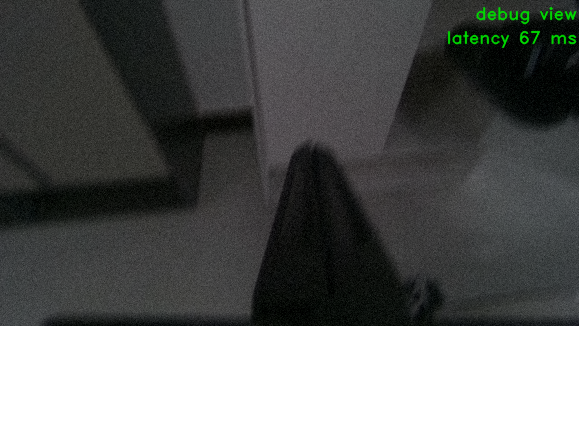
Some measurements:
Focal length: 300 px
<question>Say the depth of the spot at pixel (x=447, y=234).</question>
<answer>around 26.1 inches</answer>
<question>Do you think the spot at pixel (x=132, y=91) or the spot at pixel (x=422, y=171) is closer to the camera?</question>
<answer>the spot at pixel (x=132, y=91)</answer>
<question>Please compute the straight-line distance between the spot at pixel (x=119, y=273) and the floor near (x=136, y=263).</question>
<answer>around 1.4 inches</answer>
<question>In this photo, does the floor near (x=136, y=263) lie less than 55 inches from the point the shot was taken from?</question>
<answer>yes</answer>
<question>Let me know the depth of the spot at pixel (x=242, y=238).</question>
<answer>around 25.8 inches</answer>
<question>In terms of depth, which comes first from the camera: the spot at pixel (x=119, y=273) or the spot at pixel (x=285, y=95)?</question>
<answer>the spot at pixel (x=285, y=95)</answer>
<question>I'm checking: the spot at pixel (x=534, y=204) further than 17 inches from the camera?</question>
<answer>yes</answer>
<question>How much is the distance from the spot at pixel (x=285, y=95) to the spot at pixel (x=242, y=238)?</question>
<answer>around 13.3 inches</answer>
